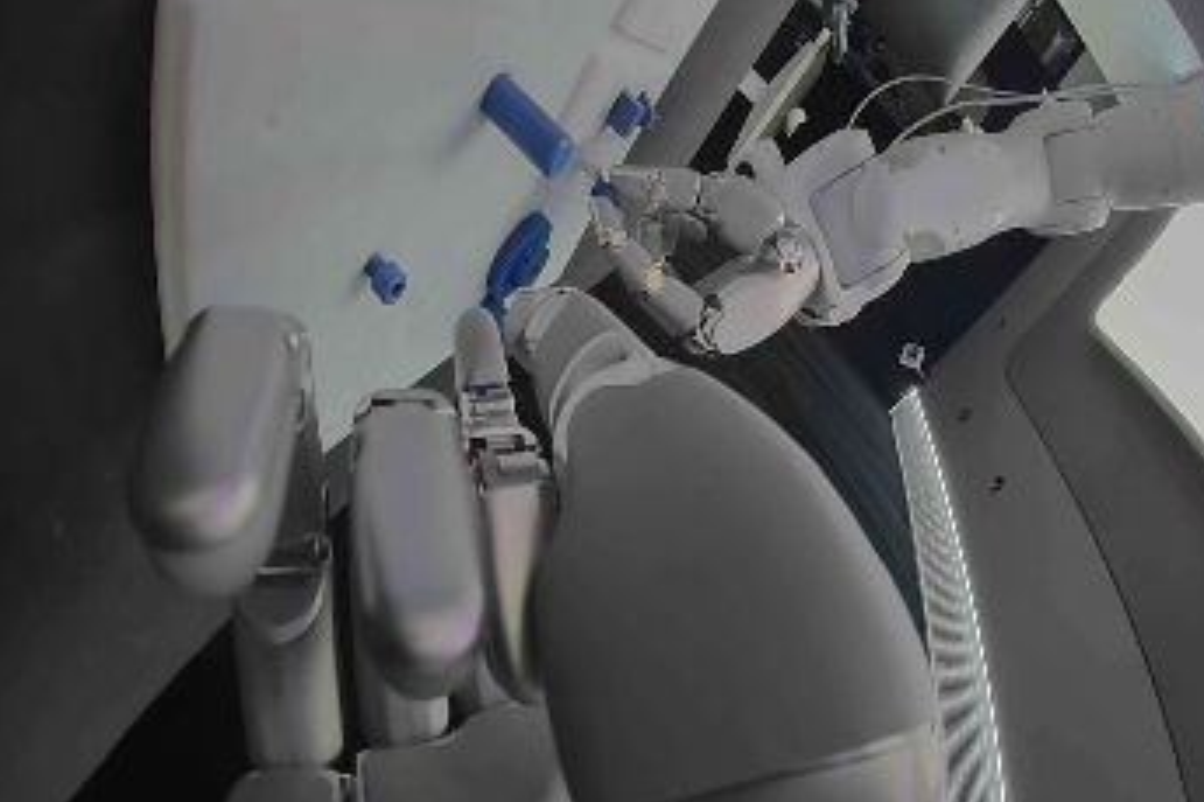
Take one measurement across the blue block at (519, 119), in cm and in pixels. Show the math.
Physical size: about 3.9 cm
Edge pixels: (489, 89), (566, 165)
Size in the image = sqrt((566 - 489)^2 + (165 - 89)^2) = 108 px
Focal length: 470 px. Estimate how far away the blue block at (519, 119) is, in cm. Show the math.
Depth = focal length * physical size / size in the image = 470 * 3.9 / 108 = 17.0 cm
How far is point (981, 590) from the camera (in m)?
1.320
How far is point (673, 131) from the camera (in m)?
0.522
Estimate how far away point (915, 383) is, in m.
2.654
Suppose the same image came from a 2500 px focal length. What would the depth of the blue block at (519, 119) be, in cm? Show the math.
Depth = focal length * physical size / size in the image = 2500 * 3.9 / 108 = 90.3 cm
